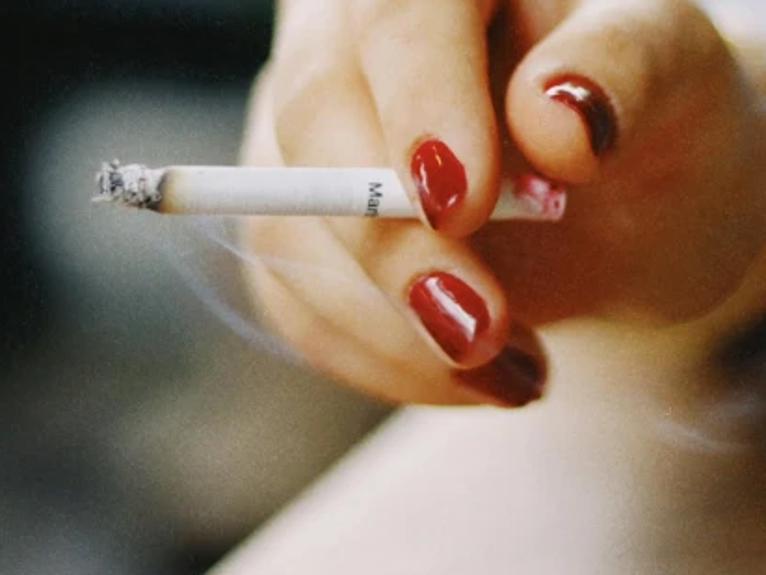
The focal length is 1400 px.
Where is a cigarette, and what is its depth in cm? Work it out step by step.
Pixel: (302, 190)
Edge pixels: (97, 183), (562, 201)
Span in the image = √((562 − 97)² + (201 − 183)²) = 465 px
True span ≈ 7.5 cm
Depth = focal length × true span / span in the image = 1400 × 7.5 / 465 = 22.6 cm
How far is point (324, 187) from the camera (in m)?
0.23
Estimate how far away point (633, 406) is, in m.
0.33
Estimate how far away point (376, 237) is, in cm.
23.7
